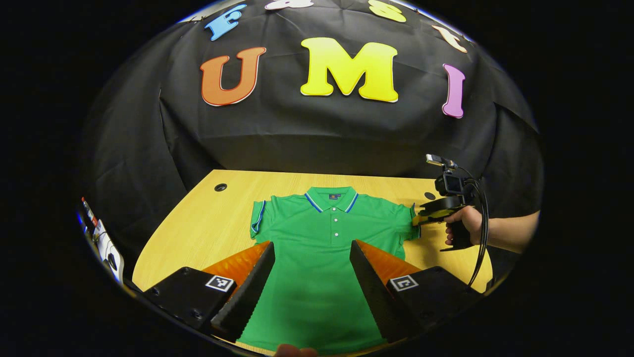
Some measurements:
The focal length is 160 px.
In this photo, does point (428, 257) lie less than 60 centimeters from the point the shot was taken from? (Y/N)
Y
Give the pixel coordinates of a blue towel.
There isn't a blue towel in this view.
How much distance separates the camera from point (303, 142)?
55.5 centimeters
